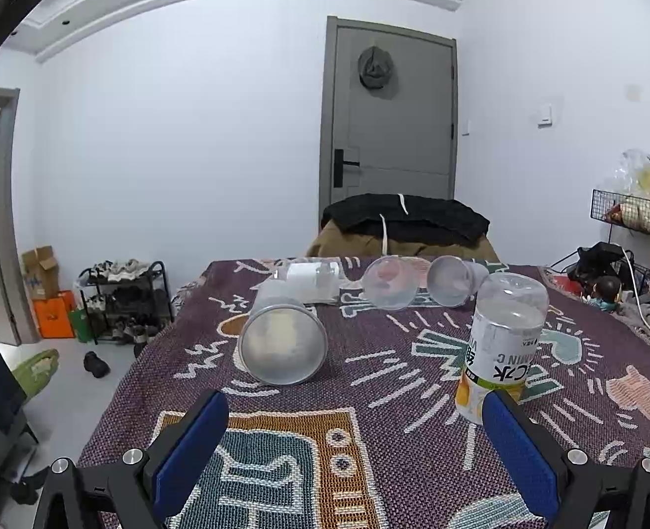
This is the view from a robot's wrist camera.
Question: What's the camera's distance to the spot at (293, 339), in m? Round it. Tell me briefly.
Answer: The spot at (293, 339) is at a depth of 0.29 meters.

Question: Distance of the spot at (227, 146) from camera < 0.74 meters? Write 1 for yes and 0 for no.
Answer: 0

